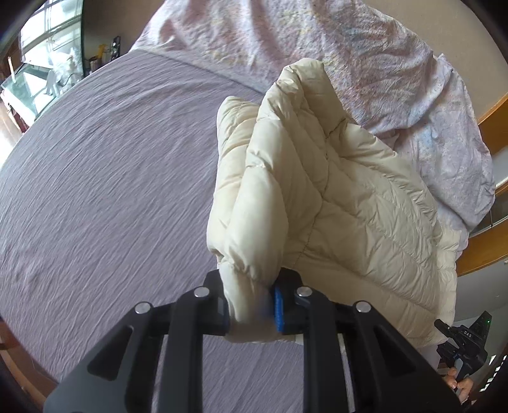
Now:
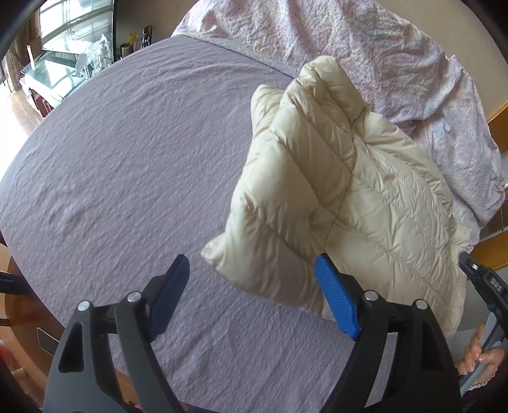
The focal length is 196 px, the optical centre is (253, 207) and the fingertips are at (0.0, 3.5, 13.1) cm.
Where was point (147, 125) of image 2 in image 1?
[85, 174]
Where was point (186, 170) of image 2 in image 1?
[122, 229]
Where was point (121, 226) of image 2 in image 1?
[71, 290]
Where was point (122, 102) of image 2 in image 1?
[65, 145]
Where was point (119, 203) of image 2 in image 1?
[66, 267]
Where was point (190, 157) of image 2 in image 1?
[125, 213]
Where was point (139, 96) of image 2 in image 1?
[80, 137]
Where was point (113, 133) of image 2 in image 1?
[55, 186]
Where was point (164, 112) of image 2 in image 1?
[102, 156]
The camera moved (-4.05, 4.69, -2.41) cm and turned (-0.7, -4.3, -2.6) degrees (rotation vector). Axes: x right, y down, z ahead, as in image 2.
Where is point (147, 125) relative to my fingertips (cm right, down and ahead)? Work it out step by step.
Same point in image 1: (85, 174)
Lens distortion: too large to triangulate
Depth ≈ 17.5 cm
Right of the camera ≈ -11.4 cm
Down from the camera ≈ -8.9 cm
From the fingertips = (right, down, depth) - fingertips = (-11.4, -8.9, 17.5) - (0.0, 3.5, 13.1) = (-11.4, -12.4, 4.4) cm
Between the fingers? no
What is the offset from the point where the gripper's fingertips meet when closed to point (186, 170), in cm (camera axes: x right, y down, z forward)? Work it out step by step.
Same point in image 1: (122, 229)
Lens distortion: too large to triangulate
Depth ≈ 17.3 cm
Right of the camera ≈ -6.2 cm
Down from the camera ≈ -3.5 cm
From the fingertips = (right, down, depth) - fingertips = (-6.2, -3.5, 17.3) - (0.0, 3.5, 13.1) = (-6.2, -7.0, 4.2) cm
Between the fingers? no
